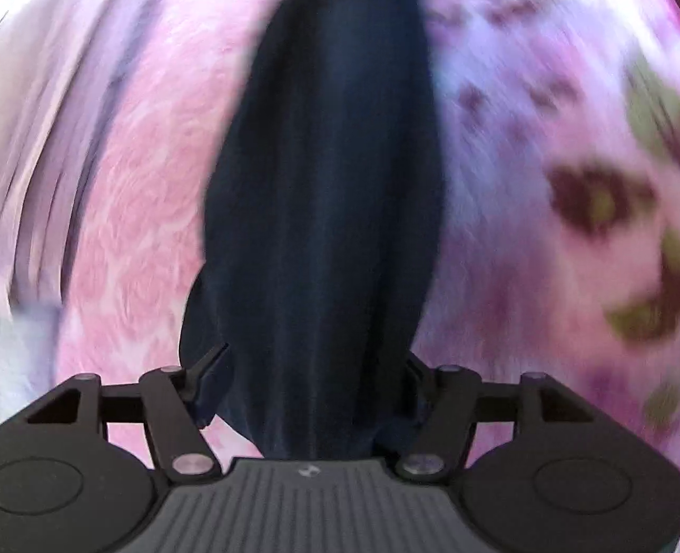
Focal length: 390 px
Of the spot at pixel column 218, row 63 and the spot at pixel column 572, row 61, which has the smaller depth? the spot at pixel column 572, row 61
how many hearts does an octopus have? three hearts
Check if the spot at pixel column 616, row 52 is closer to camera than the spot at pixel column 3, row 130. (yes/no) yes
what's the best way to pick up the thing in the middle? pinch the fabric gently and lift
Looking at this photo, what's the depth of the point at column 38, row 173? ~21.4 in
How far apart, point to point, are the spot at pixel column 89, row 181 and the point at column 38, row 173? ~4.6 in
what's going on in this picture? a black gripper is at a piece of dark navy cloth, with pink and purple floral fabric behind it.
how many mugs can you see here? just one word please zero
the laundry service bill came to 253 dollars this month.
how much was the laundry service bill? the bill was 253 dollars.
